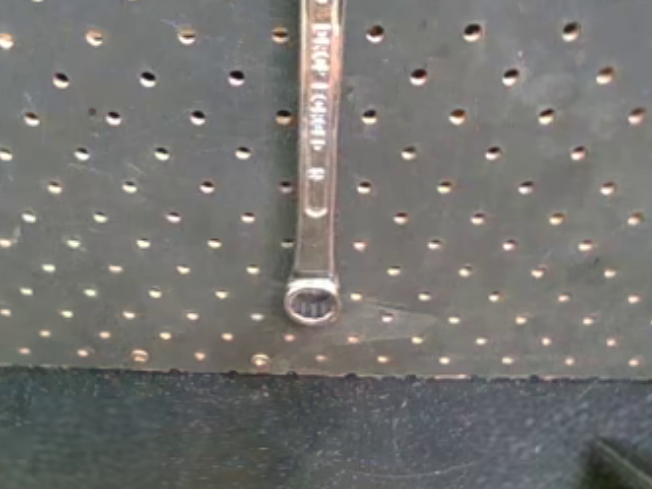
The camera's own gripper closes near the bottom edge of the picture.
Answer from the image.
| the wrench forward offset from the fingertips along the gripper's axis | 14 cm |
